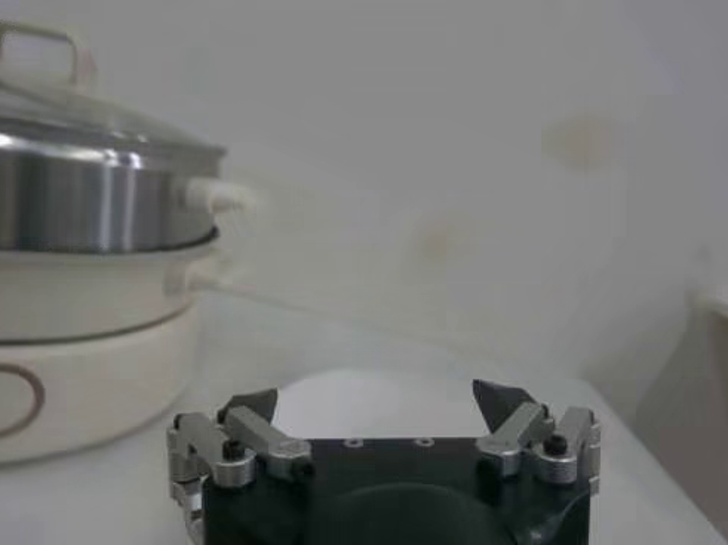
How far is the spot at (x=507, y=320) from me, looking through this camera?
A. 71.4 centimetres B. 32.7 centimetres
A
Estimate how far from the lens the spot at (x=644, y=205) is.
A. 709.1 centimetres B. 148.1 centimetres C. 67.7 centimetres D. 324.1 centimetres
C
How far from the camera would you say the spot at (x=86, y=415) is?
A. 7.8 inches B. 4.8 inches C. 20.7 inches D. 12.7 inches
D
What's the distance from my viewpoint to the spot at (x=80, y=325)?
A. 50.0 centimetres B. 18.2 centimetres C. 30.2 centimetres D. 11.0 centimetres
C
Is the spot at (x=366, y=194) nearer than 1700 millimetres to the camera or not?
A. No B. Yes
B
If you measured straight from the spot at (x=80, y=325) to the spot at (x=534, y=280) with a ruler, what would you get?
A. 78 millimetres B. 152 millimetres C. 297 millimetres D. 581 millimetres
D
